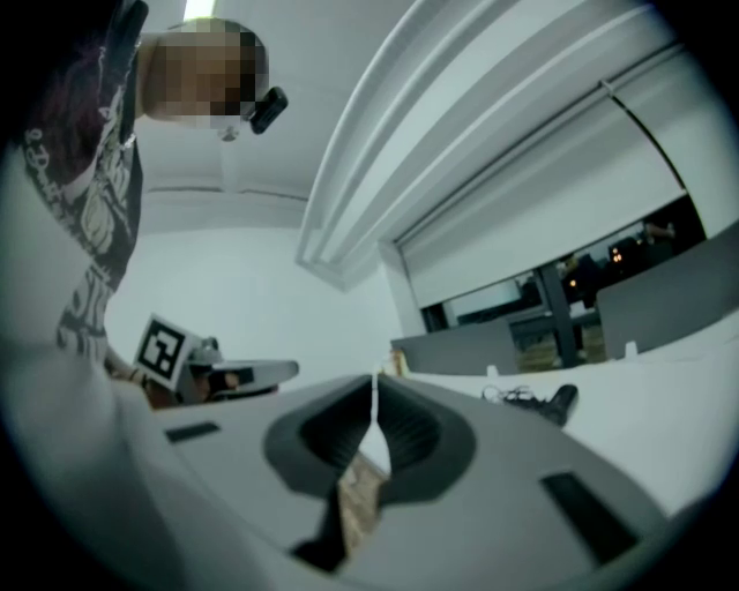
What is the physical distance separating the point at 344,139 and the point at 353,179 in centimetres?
29.4

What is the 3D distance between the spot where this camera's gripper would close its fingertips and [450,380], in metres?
0.881

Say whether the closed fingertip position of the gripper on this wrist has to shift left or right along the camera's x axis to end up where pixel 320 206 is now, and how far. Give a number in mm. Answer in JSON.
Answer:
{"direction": "left", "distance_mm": 359}

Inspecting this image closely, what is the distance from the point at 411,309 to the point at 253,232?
188.6 centimetres

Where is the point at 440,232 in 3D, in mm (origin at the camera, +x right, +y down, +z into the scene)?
(474, -412, 1132)

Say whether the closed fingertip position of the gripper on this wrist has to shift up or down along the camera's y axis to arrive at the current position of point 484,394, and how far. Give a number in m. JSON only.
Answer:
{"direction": "down", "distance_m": 0.293}

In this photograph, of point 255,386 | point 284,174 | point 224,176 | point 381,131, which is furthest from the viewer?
point 284,174

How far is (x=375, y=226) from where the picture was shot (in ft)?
4.598

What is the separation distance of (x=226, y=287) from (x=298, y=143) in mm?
1891

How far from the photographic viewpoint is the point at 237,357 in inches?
50.23

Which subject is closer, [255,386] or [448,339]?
[255,386]

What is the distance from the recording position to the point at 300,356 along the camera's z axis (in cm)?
156.3

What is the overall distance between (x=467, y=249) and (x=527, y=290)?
42.2 cm

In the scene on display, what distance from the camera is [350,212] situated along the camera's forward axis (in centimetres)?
150.2

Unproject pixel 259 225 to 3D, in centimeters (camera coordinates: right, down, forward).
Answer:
(-133.1, -78.3, 178.0)

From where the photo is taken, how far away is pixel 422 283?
132.8cm

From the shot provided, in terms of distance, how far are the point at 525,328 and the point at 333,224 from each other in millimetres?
1534

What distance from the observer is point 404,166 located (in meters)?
0.939

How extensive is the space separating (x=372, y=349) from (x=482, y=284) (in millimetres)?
1129

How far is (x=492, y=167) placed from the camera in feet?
2.366

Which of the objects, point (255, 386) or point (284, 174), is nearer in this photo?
point (255, 386)

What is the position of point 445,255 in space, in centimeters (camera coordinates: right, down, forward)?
(49.7, -24.8, 112.6)

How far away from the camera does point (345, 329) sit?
1882 millimetres

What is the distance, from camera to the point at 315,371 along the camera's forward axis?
1584 mm

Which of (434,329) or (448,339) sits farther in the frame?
(434,329)

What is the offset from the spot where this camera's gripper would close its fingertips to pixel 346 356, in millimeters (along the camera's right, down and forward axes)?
(-261, 632, 1681)

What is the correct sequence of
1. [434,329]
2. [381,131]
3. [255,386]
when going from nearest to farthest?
[255,386] → [381,131] → [434,329]
